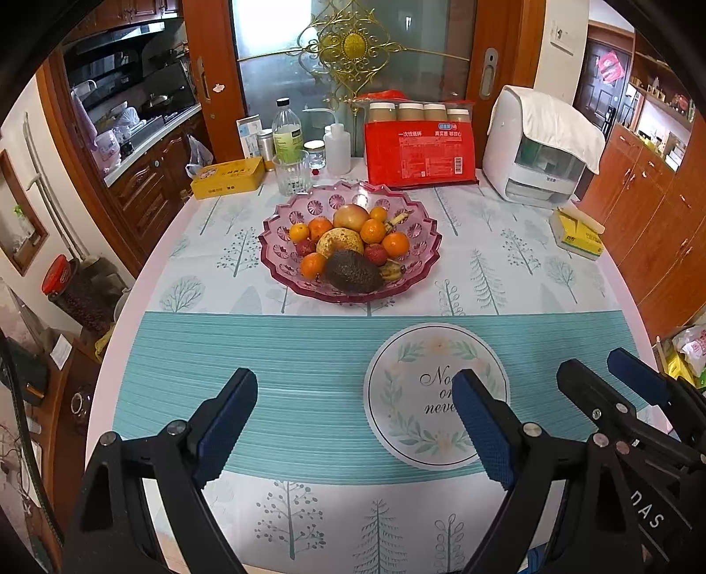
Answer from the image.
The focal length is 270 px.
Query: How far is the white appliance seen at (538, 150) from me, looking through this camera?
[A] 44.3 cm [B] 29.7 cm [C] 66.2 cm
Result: [A] 44.3 cm
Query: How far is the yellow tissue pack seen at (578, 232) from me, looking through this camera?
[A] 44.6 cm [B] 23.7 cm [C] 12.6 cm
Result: [A] 44.6 cm
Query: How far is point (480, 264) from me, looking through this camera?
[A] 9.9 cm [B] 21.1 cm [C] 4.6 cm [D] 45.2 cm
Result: [D] 45.2 cm
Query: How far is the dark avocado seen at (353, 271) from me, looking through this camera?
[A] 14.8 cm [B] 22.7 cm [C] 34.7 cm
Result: [C] 34.7 cm
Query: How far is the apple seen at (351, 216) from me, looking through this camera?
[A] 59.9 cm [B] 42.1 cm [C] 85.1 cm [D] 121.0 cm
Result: [B] 42.1 cm
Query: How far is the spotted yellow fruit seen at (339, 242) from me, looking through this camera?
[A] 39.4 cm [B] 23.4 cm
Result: [A] 39.4 cm
